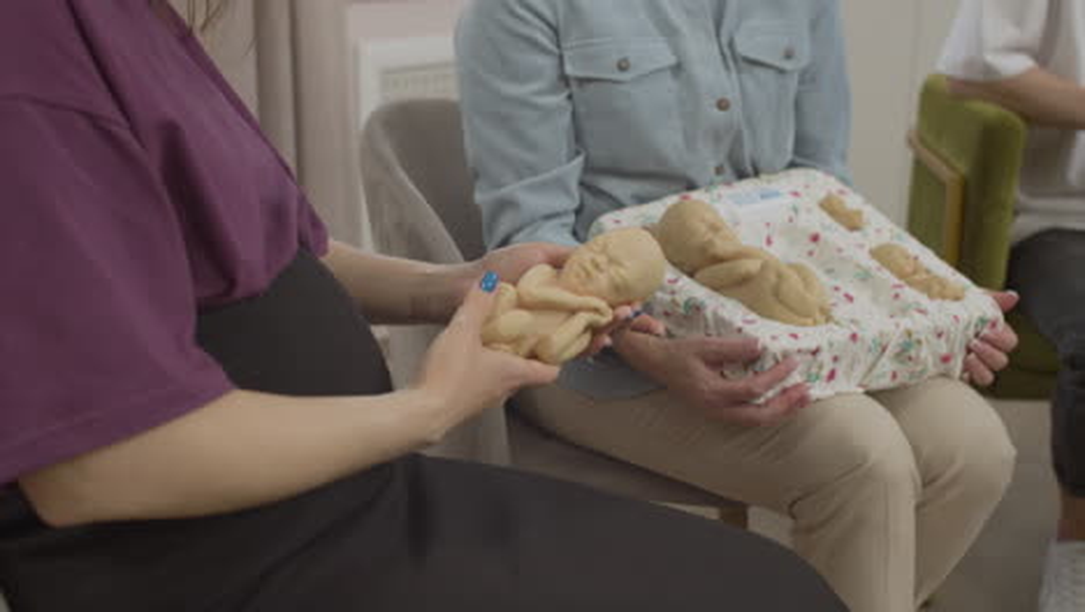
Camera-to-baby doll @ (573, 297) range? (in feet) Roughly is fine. roughly 6 ft
